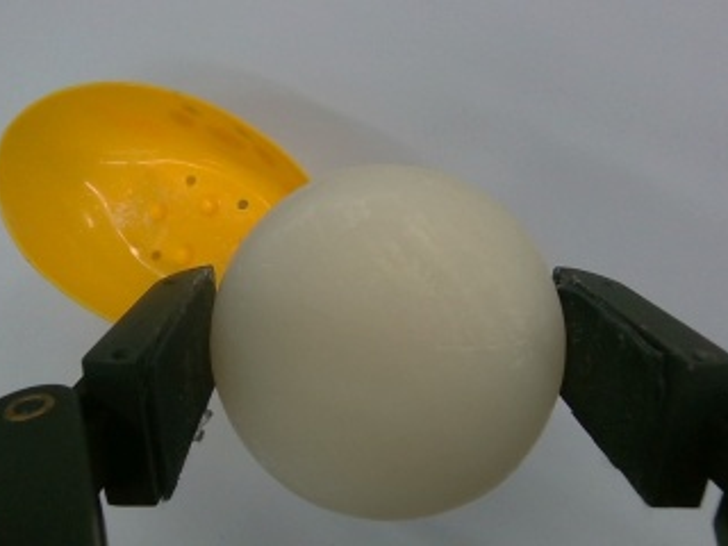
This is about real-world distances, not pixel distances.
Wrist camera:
Input: What's the distance between pixel 651,110 and pixel 681,294?
Output: About 7.2 centimetres
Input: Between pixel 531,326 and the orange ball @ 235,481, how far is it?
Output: No orange ball in this image
Input: From where the camera sits, does pixel 212,508 lie nearer than the white ball @ 385,340? Answer yes or no.
Output: No
